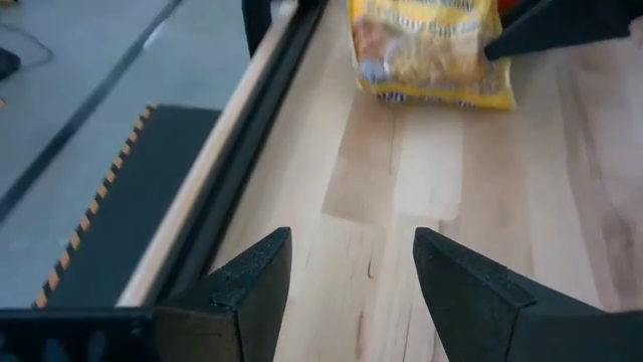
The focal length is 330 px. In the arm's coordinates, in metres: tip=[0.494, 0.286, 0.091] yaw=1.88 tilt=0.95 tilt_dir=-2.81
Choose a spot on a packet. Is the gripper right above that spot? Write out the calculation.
Packet: pixel (420, 38)
Where the gripper would land: (348, 306)
Error right in the picture ≈ 0.058 m
Error up in the picture ≈ 0.168 m
Picture right, in the arm's axes = (cos(yaw), sin(yaw)) = (cos(1.88), sin(1.88)) = (-0.304, 0.953)
Picture up, in the arm's axes = (-sin(yaw), cos(yaw)) = (-0.953, -0.304)
Move = error right * picture right + error up * picture up = 0.058 * (-0.304, 0.953) + 0.168 * (-0.953, -0.304) = (-0.178, 0.004) m
Goal = tip + move = (0.494, 0.286) + (-0.178, 0.004) = (0.316, 0.290) m
Distance to move = sqrt((-0.178)^2 + 0.004^2) = 0.178 m
Lined up (within 0.02 m)? 0.178 >= 0.02, so no
